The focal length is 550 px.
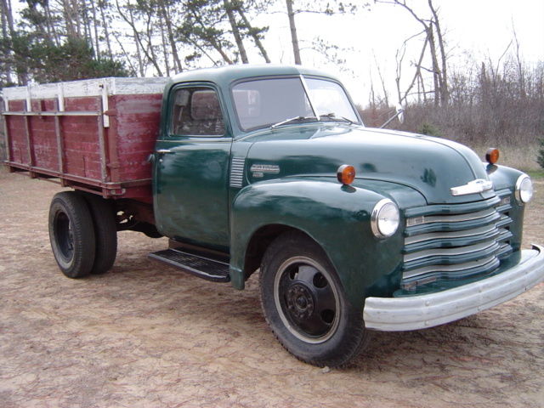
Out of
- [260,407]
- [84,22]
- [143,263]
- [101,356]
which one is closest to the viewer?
[260,407]

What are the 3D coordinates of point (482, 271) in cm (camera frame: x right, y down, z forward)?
(127, 41, 332)

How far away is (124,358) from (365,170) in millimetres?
2045

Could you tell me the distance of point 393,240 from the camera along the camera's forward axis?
9.82 feet

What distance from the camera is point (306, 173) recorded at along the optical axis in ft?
12.0

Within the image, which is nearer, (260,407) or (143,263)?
(260,407)

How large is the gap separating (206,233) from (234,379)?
141 centimetres

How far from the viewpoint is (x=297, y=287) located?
11.5 ft

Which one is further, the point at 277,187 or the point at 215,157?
the point at 215,157

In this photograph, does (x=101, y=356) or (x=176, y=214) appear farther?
(x=176, y=214)

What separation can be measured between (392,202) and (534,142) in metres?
16.7

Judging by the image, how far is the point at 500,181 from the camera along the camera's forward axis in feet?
12.7

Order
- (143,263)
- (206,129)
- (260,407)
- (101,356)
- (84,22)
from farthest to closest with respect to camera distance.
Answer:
1. (84,22)
2. (143,263)
3. (206,129)
4. (101,356)
5. (260,407)

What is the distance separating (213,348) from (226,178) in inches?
49.2

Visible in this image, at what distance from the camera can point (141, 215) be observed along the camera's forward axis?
18.4ft

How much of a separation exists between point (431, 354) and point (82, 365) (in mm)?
2319

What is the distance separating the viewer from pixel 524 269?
3383 mm

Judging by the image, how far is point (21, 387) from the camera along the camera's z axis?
132 inches

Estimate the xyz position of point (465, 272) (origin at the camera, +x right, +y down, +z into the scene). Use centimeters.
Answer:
(114, 41, 325)

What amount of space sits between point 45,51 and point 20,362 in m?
16.4

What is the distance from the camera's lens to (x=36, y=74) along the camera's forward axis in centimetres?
1862

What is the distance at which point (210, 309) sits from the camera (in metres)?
4.68

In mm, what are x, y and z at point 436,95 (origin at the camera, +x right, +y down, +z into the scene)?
(6710, -4422, 22375)
